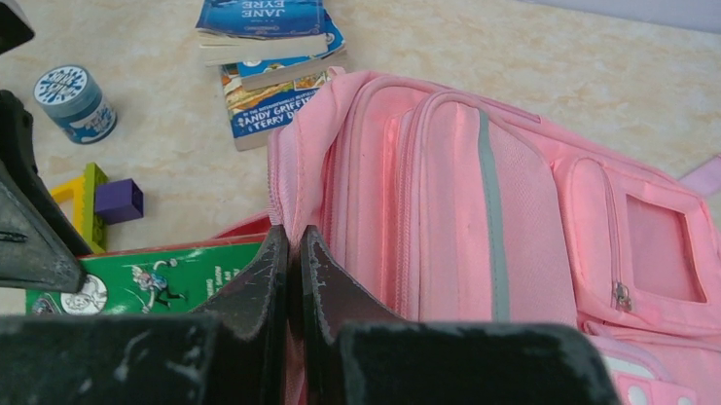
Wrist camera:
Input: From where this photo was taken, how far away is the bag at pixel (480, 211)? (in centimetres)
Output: I'd say 21.7 centimetres.
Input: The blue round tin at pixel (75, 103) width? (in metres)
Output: Around 0.062 metres, I'd say.
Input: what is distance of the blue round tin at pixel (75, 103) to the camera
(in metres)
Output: Its depth is about 0.460 metres.
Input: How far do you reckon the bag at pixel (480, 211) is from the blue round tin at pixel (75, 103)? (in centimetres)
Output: Roughly 43.3 centimetres.
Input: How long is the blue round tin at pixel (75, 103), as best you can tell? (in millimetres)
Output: I make the blue round tin at pixel (75, 103) about 93 millimetres.
